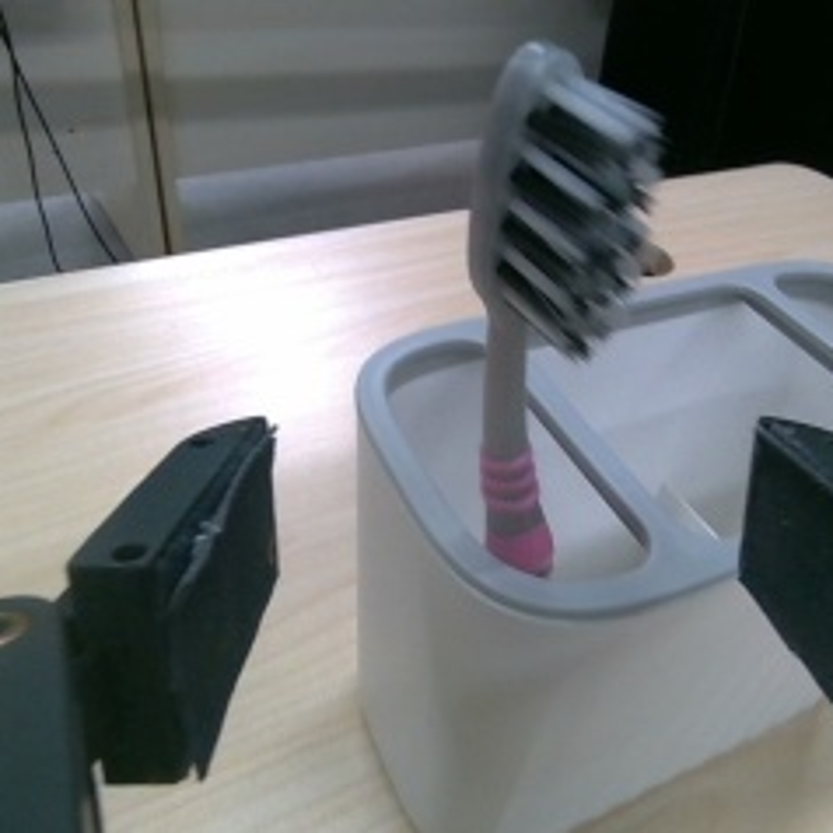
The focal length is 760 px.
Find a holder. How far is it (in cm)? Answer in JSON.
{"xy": [565, 687], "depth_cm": 12.9}
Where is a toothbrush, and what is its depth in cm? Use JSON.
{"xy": [568, 152], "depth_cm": 6.0}
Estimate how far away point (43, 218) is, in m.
1.315
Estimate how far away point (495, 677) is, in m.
0.128
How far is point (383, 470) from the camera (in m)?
0.134
